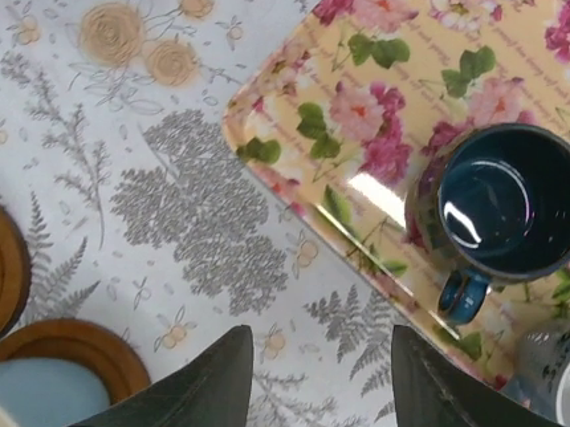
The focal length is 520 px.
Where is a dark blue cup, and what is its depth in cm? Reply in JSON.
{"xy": [501, 204], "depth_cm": 30.2}
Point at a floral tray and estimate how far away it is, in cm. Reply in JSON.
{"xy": [434, 44], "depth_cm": 31.1}
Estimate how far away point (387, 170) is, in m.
0.313
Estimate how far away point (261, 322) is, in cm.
32.1
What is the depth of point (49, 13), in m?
0.317
